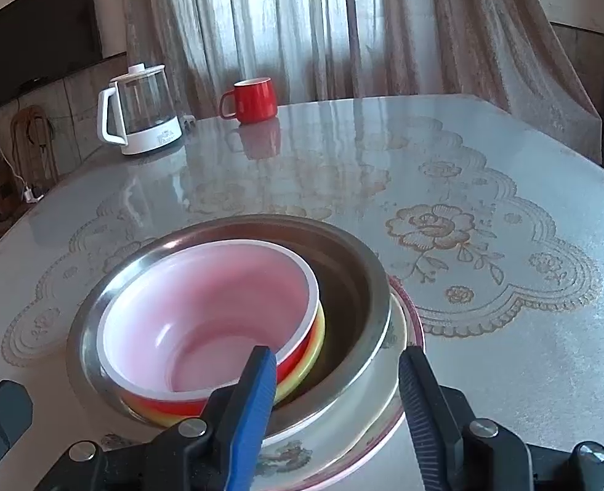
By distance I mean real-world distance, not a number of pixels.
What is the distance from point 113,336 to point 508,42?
194.4 cm

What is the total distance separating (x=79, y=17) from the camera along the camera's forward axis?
1.529m

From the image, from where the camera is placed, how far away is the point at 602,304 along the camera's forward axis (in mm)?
227

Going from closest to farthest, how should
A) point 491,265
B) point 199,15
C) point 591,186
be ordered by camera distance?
1. point 491,265
2. point 591,186
3. point 199,15

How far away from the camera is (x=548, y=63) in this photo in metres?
1.458

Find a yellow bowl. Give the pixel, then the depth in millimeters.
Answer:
(316, 339), 168 millimeters

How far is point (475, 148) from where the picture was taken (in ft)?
1.712

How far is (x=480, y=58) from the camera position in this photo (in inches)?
57.97

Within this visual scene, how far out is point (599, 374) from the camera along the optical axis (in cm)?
17.9

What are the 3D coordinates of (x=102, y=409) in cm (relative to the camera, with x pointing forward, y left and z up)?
(13.6, 8.8, -6.9)

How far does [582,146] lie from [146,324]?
2.165 m

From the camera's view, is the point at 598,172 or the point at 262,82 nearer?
the point at 598,172

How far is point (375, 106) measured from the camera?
77.1 centimetres

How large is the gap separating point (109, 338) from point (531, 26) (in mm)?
2074

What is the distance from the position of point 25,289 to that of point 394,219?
426 mm

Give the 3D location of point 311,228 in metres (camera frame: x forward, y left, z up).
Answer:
(0.241, -0.006, 0.011)

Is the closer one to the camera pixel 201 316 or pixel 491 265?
pixel 201 316

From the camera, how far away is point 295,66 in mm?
1732
